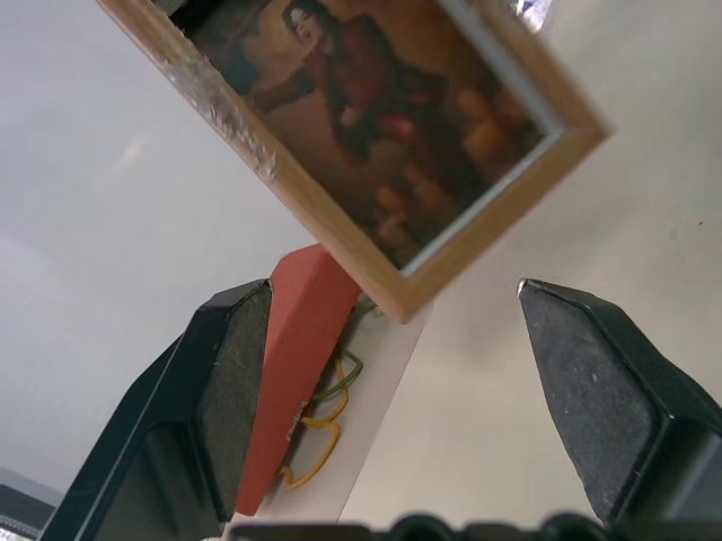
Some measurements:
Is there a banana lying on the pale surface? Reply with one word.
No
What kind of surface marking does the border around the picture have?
The border has a light brown wood-grain look.
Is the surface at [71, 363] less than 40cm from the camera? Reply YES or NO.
NO
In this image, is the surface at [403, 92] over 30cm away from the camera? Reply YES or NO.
NO
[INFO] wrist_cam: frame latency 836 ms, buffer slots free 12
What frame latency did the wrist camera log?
The log gives a frame latency of 836 ms.
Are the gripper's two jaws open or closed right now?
Open, spread apart
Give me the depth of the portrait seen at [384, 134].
18.5cm
